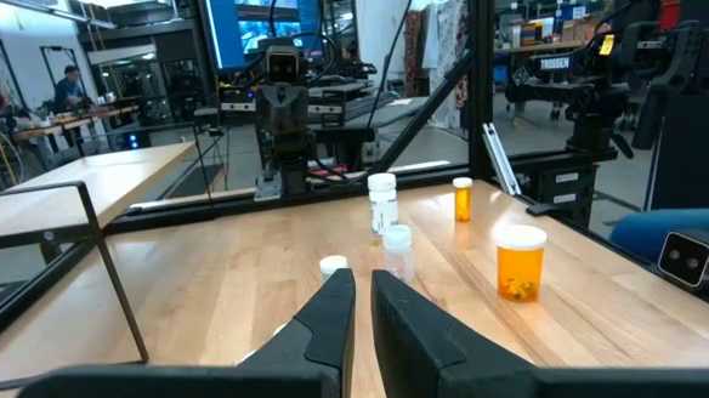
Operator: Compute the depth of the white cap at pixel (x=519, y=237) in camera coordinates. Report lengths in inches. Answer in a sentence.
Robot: Seen from the camera, the white cap at pixel (x=519, y=237) lies at a depth of 14.7 inches.
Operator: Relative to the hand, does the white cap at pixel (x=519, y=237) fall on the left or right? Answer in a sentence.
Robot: In the photo, the white cap at pixel (x=519, y=237) is found to the right of the gripper.
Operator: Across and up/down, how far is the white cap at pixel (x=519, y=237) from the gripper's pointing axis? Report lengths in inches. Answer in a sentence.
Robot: To line the gripper up with the white cap at pixel (x=519, y=237) in its own frame, it should move 6.9 inches right and 3.4 inches down.
